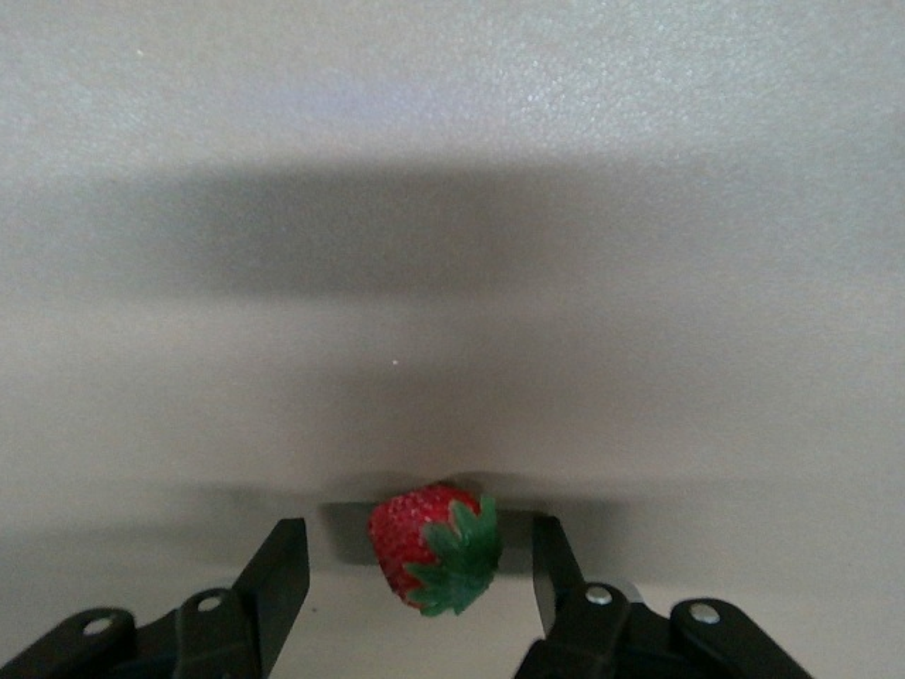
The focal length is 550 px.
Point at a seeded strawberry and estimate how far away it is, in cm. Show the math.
Location: (431, 550)
Edge pixels: (422, 488), (461, 611)
Size in pixels = √((461 − 422)² + (611 − 488)²) = 129 px
Real size ≈ 3.2 cm
Depth = focal length × real size ÷ size in pixels = 550 × 3.2 ÷ 129 = 13.6 cm
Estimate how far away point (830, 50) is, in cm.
10.7
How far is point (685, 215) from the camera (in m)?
0.12
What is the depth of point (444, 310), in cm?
13.3
